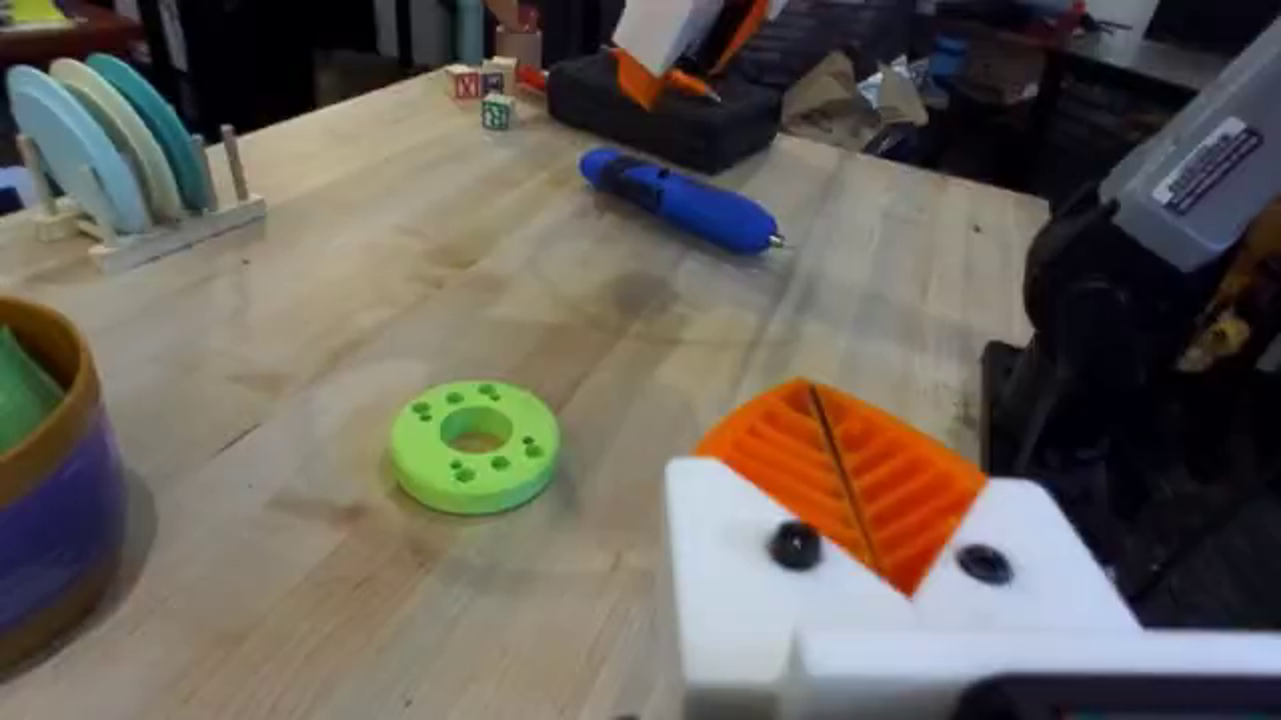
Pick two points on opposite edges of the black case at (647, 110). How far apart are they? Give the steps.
True size ≈ 27.4 cm
Opposite edges: (547, 92), (775, 135)
Size in pixels = sqrt((775 - 547)^2 + (135 - 92)^2) = 232 px
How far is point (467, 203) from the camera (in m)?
0.654
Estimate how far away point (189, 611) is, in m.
0.304
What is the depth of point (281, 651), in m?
0.295
